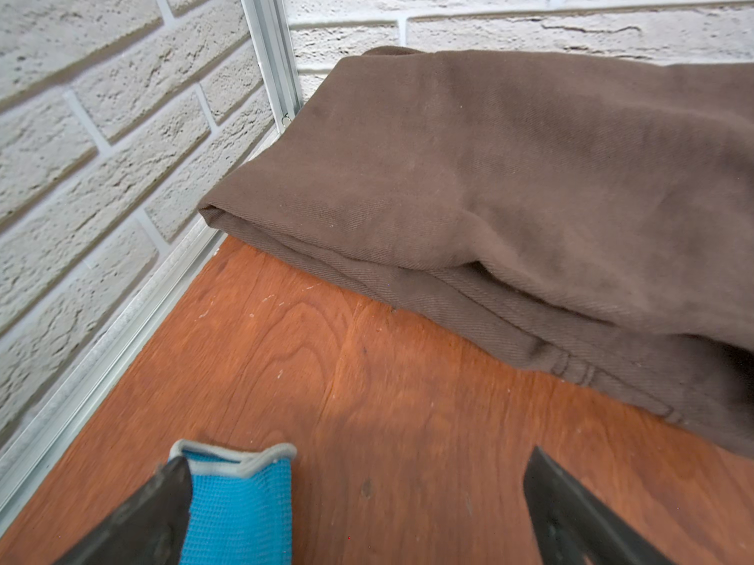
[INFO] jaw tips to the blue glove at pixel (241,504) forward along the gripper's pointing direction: 2cm.
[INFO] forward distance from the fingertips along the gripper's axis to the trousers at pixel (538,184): 15cm.
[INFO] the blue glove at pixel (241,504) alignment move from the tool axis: Left: 5cm, down: 6cm.
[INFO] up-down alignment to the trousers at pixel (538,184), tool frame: Up: 4cm.
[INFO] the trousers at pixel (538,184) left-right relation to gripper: Right.
